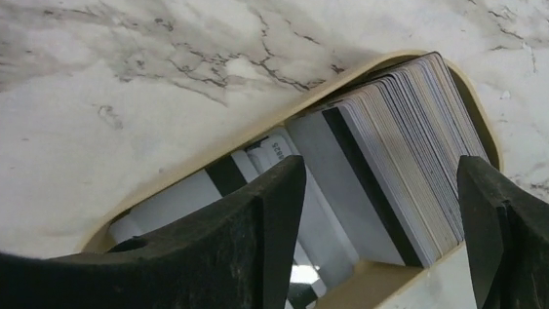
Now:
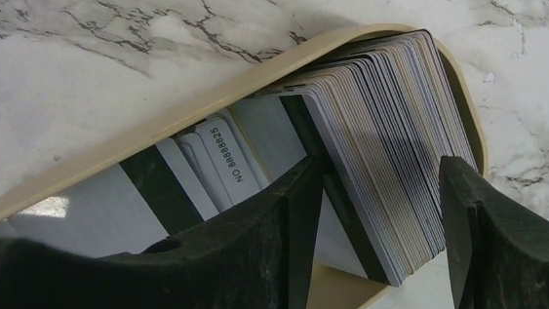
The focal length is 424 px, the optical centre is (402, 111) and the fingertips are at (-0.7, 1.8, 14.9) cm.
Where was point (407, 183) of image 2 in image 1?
[432, 181]
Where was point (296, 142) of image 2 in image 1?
[337, 150]
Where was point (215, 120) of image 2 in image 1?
[276, 137]
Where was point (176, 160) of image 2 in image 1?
[247, 168]
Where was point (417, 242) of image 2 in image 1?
[443, 230]
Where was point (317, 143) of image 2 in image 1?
[354, 150]
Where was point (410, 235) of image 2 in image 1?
[437, 224]
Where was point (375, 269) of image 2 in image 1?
[411, 256]
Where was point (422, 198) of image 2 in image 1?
[445, 192]
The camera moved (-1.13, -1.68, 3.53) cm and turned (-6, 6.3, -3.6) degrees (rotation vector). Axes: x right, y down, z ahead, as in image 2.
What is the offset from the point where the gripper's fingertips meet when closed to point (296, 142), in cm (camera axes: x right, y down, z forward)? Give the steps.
In image 1: (337, 150)
Lens distortion: small
With the camera's turn undone = (337, 150) rotated by (6, -6.3, 3.6) degrees = (288, 100)
Shift in y = 100 - 142 = -42 px
Pixels from centre = 100 - 111 = -11 px
Depth = (focal length * move down - pixels from centre * move ahead) / shift = (424 * (-1.68) - (-11) * 3.53) / (-42) = (-712.32 - (-38.83)) / (-42) = -673.49 / (-42) = 16.0 cm
Right of the camera = (x - centre x) * depth / focal length = (296 - 402) * 16.0 / 424 = -4.0 cm
Down from the camera = (y - centre y) * depth / focal length = (142 - 111) * 16.0 / 424 = 1.2 cm
Offset = (right, down, depth) - fingertips = (-4.0, 1.2, 16.0) - (-0.7, 1.8, 14.9) = (-3.3, -0.6, 1.1) cm
Would closing now pinch that exact spot? maybe
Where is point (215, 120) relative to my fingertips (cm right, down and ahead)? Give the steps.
In image 1: (276, 137)
Lens distortion: small
With the camera's turn undone = (276, 137) rotated by (6, -6.3, 3.6) degrees = (223, 83)
Shift in y = 83 - 120 = -37 px
Pixels from centre = 83 - 111 = -28 px
Depth = (focal length * move down - pixels from centre * move ahead) / shift = (424 * (-1.68) - (-28) * 3.53) / (-37) = (-712.32 - (-98.84)) / (-37) = -613.48 / (-37) = 16.6 cm
Right of the camera = (x - centre x) * depth / focal length = (215 - 402) * 16.6 / 424 = -7.3 cm
Down from the camera = (y - centre y) * depth / focal length = (120 - 111) * 16.6 / 424 = 0.4 cm
Offset = (right, down, depth) - fingertips = (-7.3, 0.4, 16.6) - (-0.7, 1.8, 14.9) = (-6.6, -1.4, 1.7) cm
Would closing now pinch that exact spot? no
